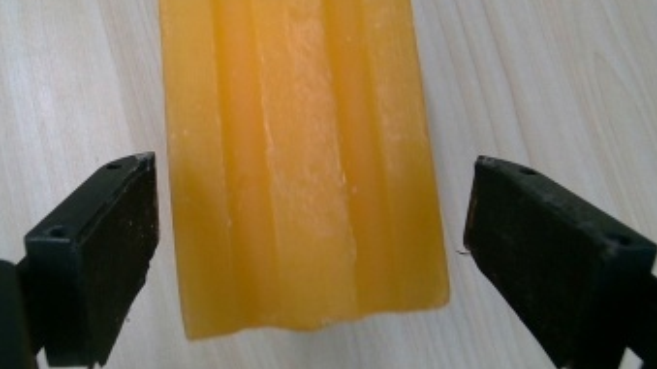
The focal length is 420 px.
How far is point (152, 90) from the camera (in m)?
0.20
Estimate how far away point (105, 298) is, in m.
0.07
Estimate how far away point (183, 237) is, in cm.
10.7
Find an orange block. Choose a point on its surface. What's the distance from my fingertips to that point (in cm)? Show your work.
Where the fingertips would meet: at (304, 170), depth ≈ 11.2 cm
Orange block: at (307, 206), depth ≈ 10.8 cm
Forward = object depth − fingertip depth = 10.8 − 11.2 = -0.4 cm
Right of the fingertips ≈ 0.1 cm
Down from the fingertips ≈ 0.9 cm
Straight-line distance = √(forward² + right² + down²) = √((-0.4)² + 0.1² + 0.9²) = 1.0 cm
